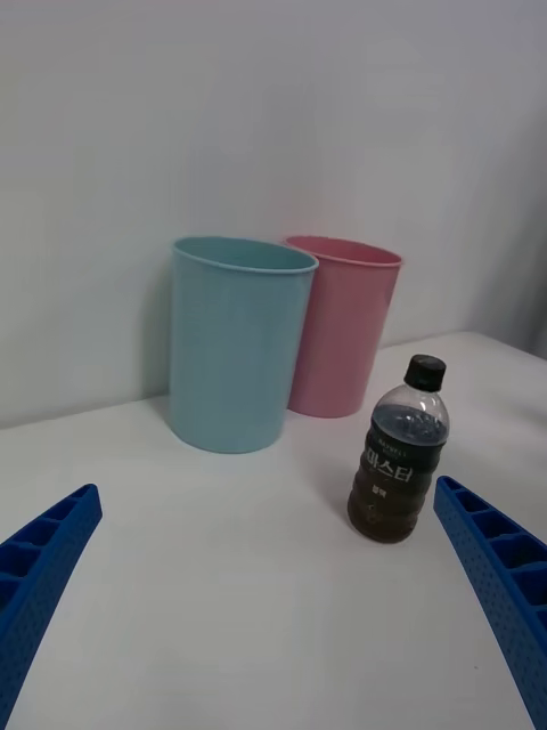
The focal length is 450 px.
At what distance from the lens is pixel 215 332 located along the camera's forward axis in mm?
433

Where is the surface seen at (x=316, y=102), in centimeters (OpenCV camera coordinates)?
(5.7, -33.9, 56.9)

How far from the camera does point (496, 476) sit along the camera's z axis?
522 millimetres

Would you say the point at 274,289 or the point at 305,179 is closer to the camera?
the point at 274,289

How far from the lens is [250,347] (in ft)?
1.449

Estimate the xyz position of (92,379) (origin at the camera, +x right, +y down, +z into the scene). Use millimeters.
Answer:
(-207, 14, 516)

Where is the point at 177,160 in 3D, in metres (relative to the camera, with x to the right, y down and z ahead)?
(-0.103, -0.225, 0.485)

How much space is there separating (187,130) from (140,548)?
0.417m

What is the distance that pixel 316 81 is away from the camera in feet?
1.826

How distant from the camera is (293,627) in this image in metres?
0.313

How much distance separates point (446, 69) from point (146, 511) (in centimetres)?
75.9

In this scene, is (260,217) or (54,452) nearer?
(54,452)

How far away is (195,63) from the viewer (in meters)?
0.458

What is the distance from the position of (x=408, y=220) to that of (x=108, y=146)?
0.516 m

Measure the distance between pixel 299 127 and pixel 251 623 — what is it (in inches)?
21.66

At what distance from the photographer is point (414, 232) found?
79.1cm

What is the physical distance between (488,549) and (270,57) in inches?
22.30

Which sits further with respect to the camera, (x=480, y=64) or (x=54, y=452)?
(x=480, y=64)

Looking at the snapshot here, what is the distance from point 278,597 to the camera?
1.099ft

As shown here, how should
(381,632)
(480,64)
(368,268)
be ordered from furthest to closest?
(480,64), (368,268), (381,632)

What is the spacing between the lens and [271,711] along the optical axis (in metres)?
0.260

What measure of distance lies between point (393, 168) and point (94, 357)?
530mm

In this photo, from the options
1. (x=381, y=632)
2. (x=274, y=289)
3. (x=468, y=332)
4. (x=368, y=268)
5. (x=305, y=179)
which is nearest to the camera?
(x=381, y=632)
